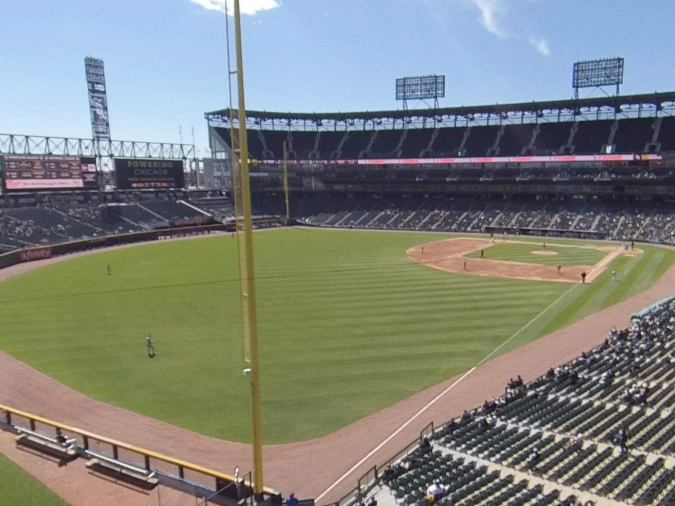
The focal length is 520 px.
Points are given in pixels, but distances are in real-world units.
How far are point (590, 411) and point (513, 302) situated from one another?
55.1 ft

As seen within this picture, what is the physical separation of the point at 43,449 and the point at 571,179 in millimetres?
74388

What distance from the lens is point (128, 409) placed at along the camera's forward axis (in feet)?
62.0

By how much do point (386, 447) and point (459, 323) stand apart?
1311cm

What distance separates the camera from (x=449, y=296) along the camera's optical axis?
33903 millimetres

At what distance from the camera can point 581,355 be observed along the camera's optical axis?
68.5 feet

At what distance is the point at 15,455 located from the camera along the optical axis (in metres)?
14.8

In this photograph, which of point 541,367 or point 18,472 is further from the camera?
point 541,367

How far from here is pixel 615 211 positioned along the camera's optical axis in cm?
6876

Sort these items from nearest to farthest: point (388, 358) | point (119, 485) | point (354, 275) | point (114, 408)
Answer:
point (119, 485), point (114, 408), point (388, 358), point (354, 275)

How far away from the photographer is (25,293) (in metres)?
38.7

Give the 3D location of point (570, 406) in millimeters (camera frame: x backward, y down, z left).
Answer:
(-15935, 4897, -7430)

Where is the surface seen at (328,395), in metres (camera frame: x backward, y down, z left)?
(-19.27, 5.21, 0.29)

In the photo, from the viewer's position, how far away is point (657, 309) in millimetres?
26933

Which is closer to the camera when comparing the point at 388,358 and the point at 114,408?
the point at 114,408

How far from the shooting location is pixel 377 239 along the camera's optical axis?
67220 millimetres

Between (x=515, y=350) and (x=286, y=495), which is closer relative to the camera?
(x=286, y=495)

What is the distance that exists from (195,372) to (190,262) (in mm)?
29755

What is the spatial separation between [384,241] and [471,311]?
35.4 m

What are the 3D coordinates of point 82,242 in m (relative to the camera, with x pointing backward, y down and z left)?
(-61.38, -1.11, 27.87)

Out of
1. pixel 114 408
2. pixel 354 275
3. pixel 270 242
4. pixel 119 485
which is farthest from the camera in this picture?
pixel 270 242

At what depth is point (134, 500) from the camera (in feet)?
41.5

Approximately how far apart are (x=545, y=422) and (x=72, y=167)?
69.4 meters
